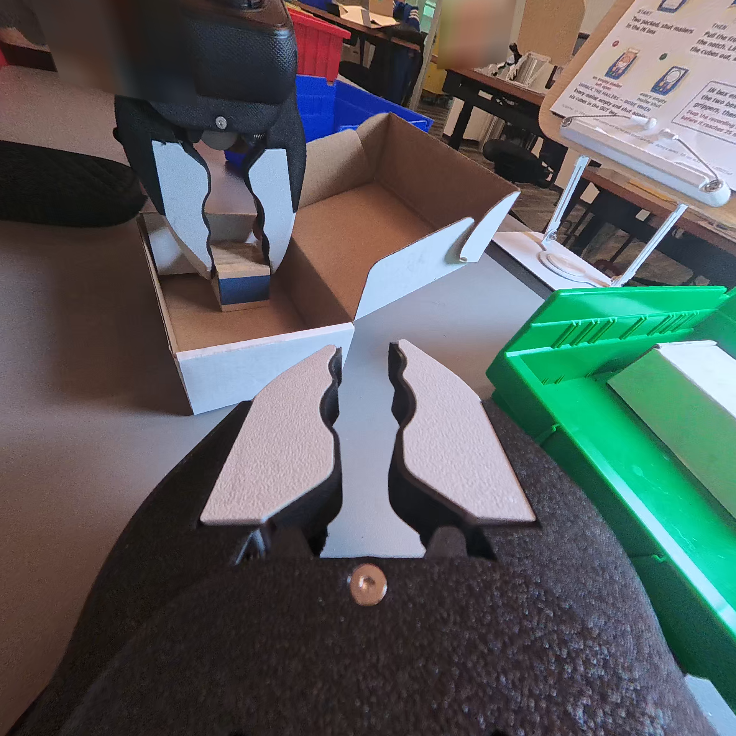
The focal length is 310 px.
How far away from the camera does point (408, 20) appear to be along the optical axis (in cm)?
287.9

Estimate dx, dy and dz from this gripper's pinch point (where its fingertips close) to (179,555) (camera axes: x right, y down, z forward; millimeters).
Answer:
(-34, 43, -87)

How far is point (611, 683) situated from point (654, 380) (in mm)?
328

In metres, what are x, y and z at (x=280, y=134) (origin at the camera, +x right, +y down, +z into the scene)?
(-0.054, -0.144, 0.191)

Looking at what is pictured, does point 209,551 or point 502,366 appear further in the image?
point 502,366

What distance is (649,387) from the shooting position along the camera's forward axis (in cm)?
28.2

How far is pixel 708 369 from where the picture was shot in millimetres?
271

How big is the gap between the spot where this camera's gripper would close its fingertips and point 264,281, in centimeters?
15.0

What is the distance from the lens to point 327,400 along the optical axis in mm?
97

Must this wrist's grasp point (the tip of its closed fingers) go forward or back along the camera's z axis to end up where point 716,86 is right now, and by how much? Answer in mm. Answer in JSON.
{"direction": "forward", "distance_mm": 175}

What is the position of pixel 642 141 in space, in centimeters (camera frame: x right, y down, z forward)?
(31.8, -26.3, 35.8)

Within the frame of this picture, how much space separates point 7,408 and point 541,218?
3891mm

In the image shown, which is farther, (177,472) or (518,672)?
(177,472)

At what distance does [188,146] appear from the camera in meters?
0.18

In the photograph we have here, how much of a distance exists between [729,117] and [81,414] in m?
0.61

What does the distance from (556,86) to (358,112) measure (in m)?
0.33

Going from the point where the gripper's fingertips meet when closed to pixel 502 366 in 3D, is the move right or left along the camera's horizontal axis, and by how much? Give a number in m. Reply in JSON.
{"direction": "right", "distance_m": 0.100}

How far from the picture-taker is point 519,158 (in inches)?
84.91

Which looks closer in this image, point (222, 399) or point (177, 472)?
point (177, 472)

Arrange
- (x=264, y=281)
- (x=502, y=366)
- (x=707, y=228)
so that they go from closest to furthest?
(x=502, y=366) → (x=264, y=281) → (x=707, y=228)

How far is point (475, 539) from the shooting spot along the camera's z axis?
6.3 centimetres

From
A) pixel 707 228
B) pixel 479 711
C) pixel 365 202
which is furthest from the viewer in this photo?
pixel 707 228

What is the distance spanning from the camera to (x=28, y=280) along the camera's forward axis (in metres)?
0.23

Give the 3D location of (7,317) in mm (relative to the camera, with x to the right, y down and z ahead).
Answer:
(-243, -34, 208)

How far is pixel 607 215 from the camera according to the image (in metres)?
1.42

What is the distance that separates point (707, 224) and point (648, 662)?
1710mm

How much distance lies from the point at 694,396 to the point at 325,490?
332 mm
